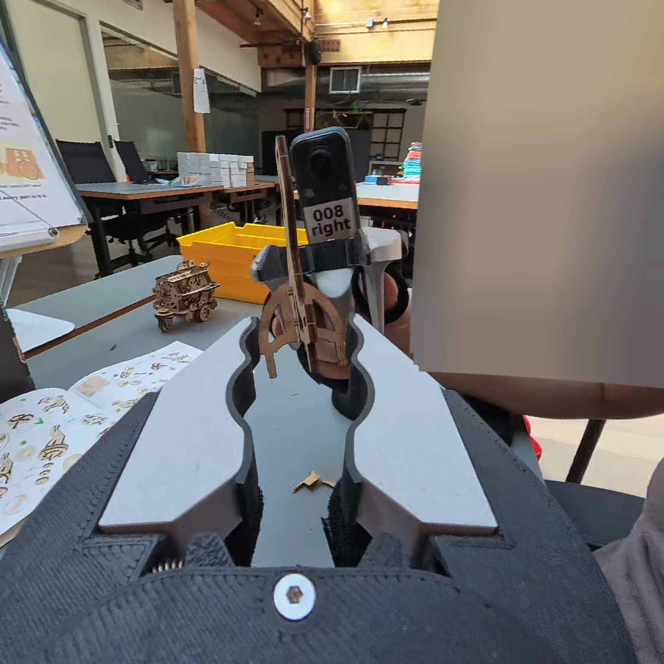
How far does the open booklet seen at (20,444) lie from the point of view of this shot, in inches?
10.6

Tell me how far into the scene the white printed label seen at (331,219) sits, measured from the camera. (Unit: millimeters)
289

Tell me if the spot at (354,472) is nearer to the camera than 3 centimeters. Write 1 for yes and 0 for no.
0

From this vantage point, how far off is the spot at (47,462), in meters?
0.257

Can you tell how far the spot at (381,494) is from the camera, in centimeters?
6.7

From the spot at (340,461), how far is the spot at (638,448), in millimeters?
1751

